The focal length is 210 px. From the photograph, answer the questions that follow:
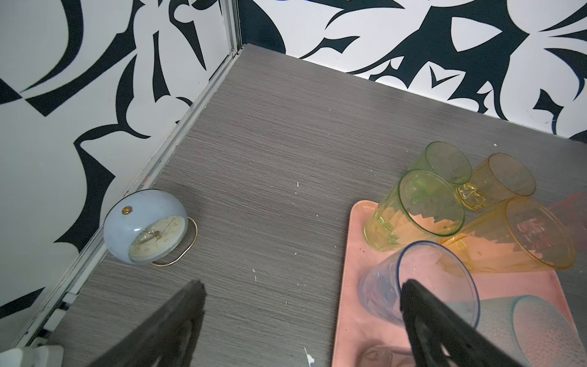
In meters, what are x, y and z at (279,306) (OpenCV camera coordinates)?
(-0.030, 0.178, 0.300)

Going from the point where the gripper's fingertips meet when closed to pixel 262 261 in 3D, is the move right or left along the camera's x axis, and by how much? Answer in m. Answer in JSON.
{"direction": "left", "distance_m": 0.060}

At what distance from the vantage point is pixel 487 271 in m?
0.309

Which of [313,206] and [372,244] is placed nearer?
[372,244]

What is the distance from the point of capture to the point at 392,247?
1.050 ft

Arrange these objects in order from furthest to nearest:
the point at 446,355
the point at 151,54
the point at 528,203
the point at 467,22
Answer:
the point at 467,22
the point at 151,54
the point at 528,203
the point at 446,355

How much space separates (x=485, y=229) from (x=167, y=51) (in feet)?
2.024

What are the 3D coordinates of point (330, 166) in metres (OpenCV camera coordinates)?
(0.065, -0.019, 0.433)

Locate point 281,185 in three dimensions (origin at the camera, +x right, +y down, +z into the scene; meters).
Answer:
(-0.036, 0.016, 0.396)

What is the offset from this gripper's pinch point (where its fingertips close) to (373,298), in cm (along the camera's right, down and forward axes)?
(9.6, 9.8, 17.5)

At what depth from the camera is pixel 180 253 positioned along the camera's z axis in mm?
315

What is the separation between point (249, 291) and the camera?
0.305 m

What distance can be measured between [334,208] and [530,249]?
0.894ft

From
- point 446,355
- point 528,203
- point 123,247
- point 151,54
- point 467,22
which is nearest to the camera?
point 446,355

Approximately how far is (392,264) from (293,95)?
17.06 inches

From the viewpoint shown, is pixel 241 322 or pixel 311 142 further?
pixel 311 142

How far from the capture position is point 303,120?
488mm

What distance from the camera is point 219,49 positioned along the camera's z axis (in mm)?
582

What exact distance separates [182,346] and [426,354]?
9.6 centimetres

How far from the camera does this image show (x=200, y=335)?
0.273 meters

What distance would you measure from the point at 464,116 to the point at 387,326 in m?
0.566

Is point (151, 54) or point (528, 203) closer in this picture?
point (528, 203)

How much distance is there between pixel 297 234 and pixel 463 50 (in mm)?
598

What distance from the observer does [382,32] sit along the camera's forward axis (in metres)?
0.534

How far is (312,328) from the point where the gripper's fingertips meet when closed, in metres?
0.251

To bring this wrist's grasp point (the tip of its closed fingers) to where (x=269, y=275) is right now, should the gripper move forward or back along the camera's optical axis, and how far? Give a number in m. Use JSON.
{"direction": "forward", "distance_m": 0.224}

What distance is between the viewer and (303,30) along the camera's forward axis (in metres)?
0.571
